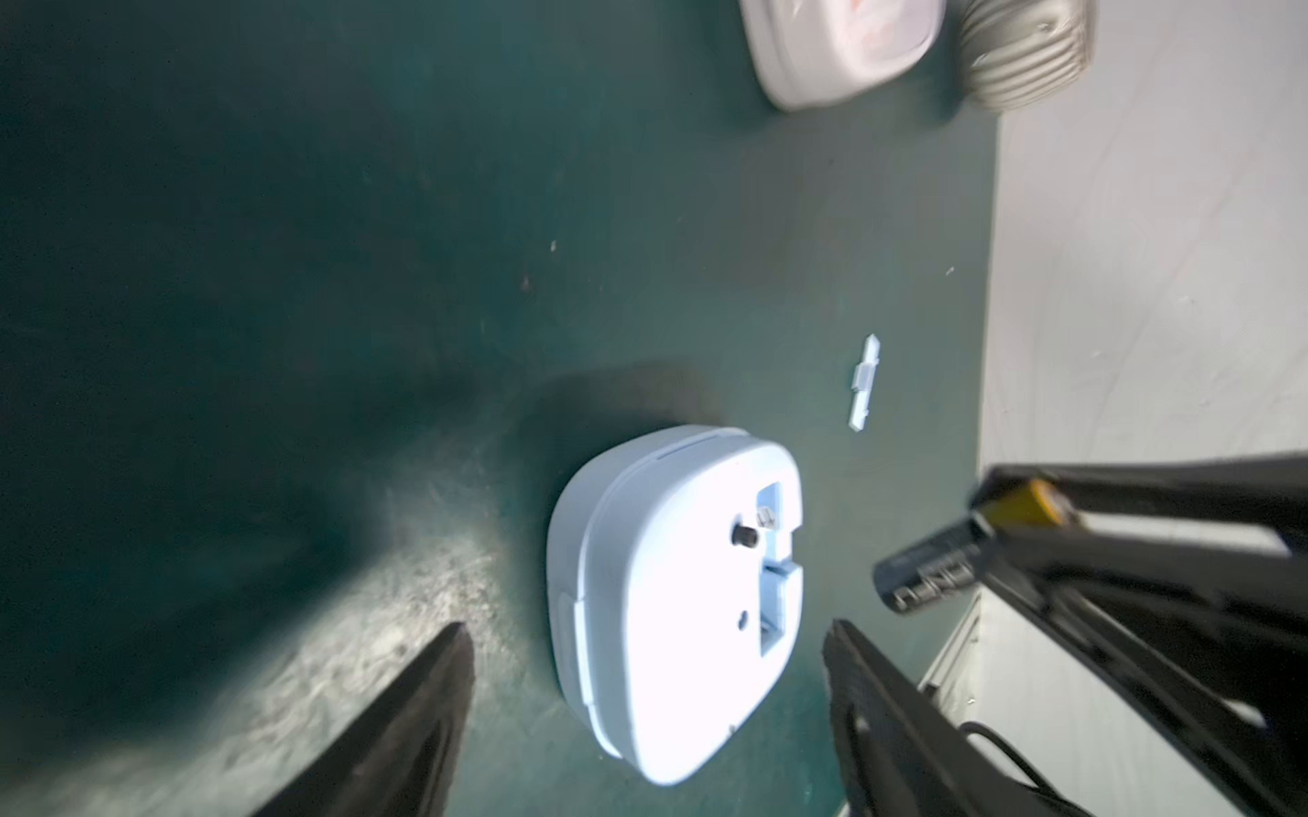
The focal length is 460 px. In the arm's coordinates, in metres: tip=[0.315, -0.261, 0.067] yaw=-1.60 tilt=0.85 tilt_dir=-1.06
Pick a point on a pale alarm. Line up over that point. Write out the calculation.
Pale alarm: pixel (665, 609)
Where the gripper would land: (522, 571)
Gap right in the image ≈ 0.022 m
Gap up in the image ≈ -0.005 m
Image right, in the arm's axes = (cos(yaw), sin(yaw)) = (cos(-1.60), sin(-1.60)) = (-0.029, -1.000)
Image up, in the arm's axes = (-sin(yaw), cos(yaw)) = (1.000, -0.029)
Move = gap right × image right + gap up × image up = 0.022 × (-0.029, -1.000) + (-0.005) × (1.000, -0.029) = (-0.006, -0.022) m
Target = tip + move = (0.315, -0.261) + (-0.006, -0.022) = (0.309, -0.283) m
Distance to move = √((-0.006)² + (-0.022)²) = 0.023 m
Lined up before the move (within 0.02 m)? 0.023 ≥ 0.02, so no
